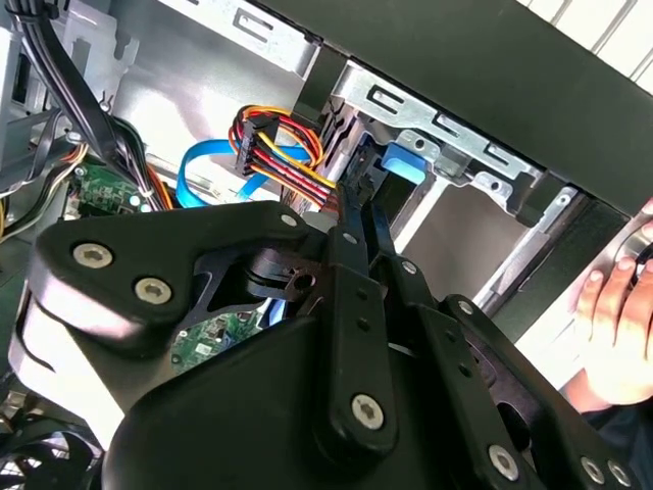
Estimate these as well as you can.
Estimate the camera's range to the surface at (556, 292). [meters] 0.164 m, roughly.
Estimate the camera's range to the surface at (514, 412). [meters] 0.102 m, roughly.
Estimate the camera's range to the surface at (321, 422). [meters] 0.065 m, roughly.
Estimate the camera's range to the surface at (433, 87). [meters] 0.126 m, roughly.
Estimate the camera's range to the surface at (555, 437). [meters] 0.088 m, roughly.
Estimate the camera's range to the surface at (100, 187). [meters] 0.301 m, roughly.
